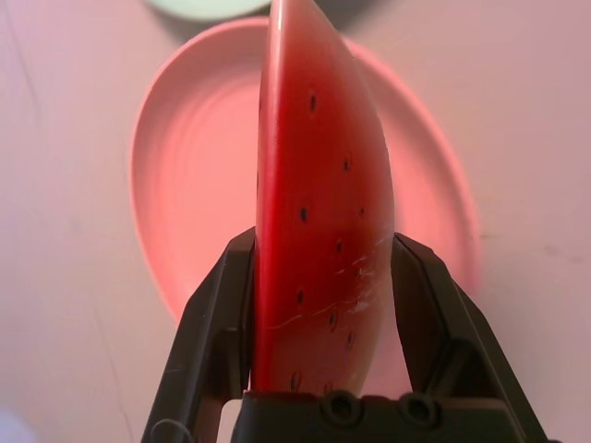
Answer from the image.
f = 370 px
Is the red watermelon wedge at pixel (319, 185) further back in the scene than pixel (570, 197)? No
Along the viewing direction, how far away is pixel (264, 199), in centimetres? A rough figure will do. Pixel (264, 199) sits about 8 centimetres away.
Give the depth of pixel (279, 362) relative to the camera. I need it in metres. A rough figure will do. The camera is 0.08 metres from pixel (279, 362).
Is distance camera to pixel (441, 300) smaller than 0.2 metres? Yes
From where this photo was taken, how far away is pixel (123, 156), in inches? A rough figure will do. Close to 10 inches.
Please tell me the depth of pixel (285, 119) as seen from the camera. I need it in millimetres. About 74 millimetres from the camera.
